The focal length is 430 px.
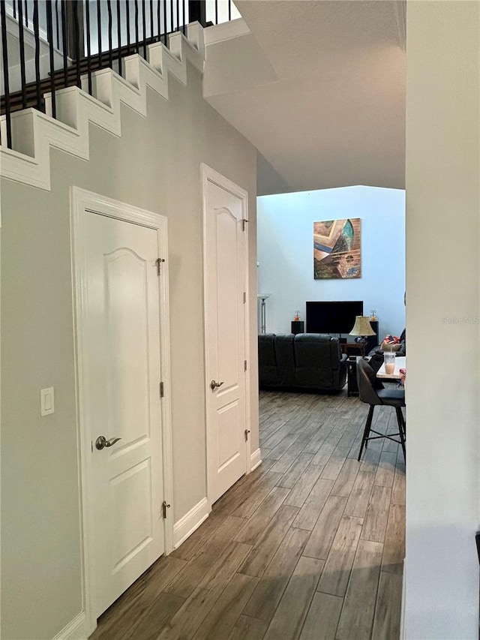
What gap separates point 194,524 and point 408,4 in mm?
2957

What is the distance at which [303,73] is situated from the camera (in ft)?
8.31

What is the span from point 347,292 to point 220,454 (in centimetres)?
740

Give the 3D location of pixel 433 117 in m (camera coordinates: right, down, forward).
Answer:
(0.60, -0.62, 1.33)

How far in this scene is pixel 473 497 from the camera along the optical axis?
1354 millimetres

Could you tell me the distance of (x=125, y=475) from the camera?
2.26m

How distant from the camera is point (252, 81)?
269 centimetres

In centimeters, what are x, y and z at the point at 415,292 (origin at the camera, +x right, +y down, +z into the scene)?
(56, -9, 138)

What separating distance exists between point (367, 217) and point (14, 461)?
948 cm

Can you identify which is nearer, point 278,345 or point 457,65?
point 457,65

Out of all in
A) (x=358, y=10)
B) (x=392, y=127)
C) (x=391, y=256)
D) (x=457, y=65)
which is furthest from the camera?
(x=391, y=256)

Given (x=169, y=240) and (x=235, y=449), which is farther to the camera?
(x=235, y=449)

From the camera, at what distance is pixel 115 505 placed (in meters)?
2.18

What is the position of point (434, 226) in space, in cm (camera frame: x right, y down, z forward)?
(61, -29, 135)

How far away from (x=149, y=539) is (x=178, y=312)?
4.38ft

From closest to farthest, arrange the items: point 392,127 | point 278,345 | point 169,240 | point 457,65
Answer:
point 457,65 → point 169,240 → point 392,127 → point 278,345

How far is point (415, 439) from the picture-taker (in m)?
1.39

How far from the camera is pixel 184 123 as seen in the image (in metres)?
2.76

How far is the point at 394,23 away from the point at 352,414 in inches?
180

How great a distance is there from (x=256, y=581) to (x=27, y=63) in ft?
12.4

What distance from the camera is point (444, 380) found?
135cm

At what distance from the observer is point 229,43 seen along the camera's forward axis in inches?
112

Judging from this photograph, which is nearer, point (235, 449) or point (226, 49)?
point (226, 49)
